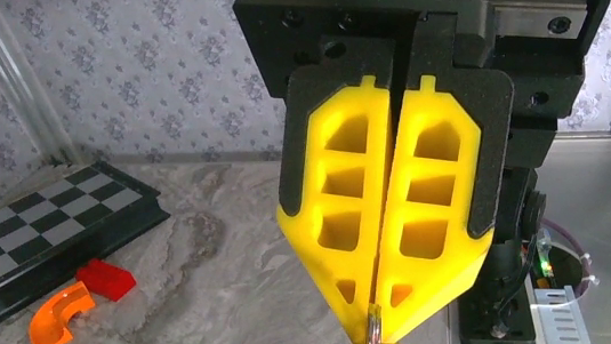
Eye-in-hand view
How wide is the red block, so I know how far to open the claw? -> 3.4 centimeters
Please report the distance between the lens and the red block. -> 51.5 centimeters
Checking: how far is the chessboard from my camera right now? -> 58.6 centimeters
